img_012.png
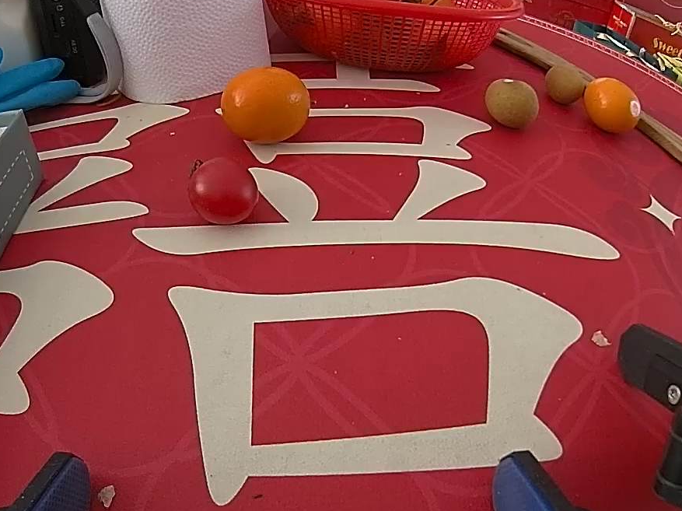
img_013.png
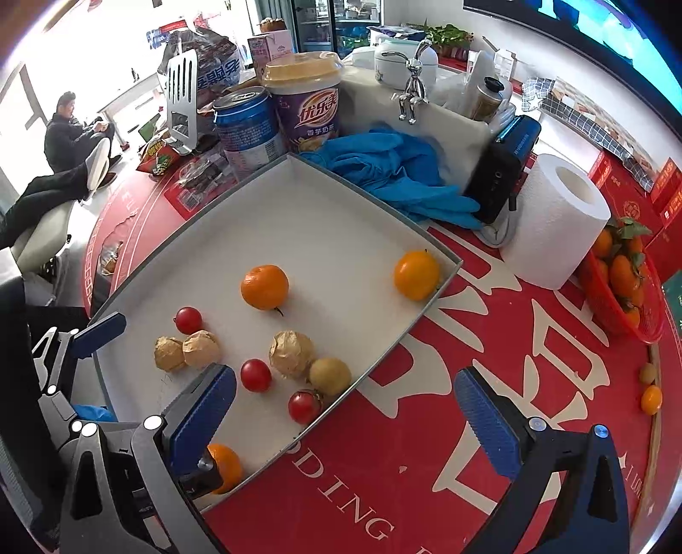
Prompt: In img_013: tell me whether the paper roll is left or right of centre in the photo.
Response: right

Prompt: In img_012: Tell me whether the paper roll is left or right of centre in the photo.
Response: left

